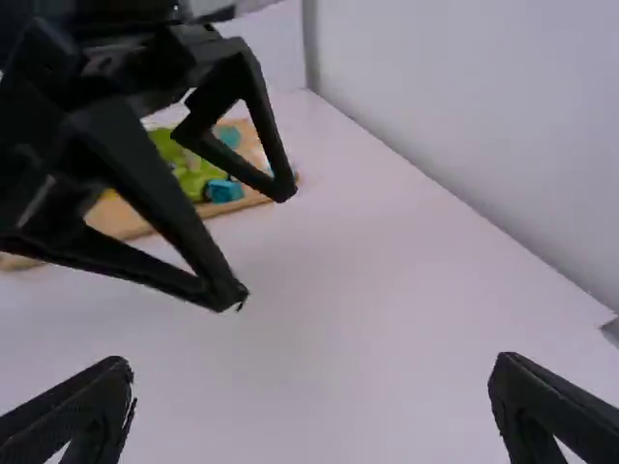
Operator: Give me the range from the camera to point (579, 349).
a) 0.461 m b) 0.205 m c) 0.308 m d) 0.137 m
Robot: c)
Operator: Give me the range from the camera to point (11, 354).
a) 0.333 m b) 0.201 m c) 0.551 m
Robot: a)
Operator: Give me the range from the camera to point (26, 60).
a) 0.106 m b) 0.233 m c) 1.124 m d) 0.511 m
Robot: a)
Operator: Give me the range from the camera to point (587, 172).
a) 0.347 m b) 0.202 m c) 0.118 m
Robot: a)
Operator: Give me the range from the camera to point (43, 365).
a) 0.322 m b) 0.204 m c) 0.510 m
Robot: a)
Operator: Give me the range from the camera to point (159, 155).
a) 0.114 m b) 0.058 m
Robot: a)
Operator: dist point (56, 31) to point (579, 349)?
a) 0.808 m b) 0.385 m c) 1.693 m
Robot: b)
